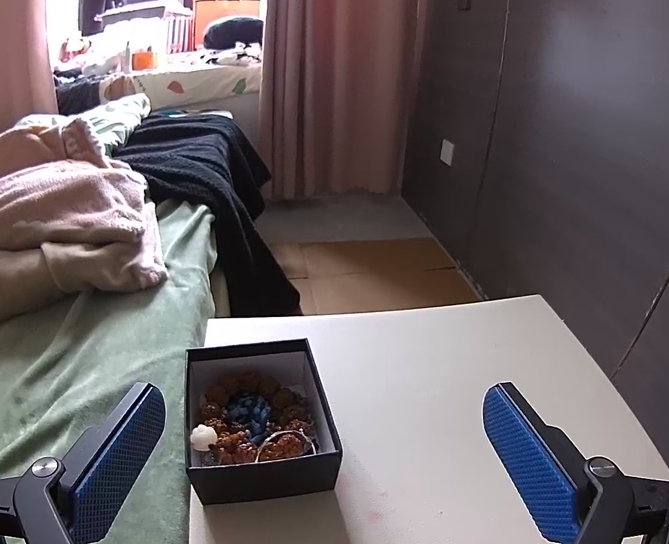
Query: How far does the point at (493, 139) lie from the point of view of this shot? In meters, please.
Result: 1.070 m
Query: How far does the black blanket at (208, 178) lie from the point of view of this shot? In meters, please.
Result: 0.723 m
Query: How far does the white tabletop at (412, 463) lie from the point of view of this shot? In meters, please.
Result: 0.277 m
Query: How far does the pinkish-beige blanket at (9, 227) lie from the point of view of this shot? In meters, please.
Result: 0.375 m
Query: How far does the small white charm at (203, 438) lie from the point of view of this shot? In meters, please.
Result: 0.233 m
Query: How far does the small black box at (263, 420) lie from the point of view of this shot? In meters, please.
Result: 0.270 m
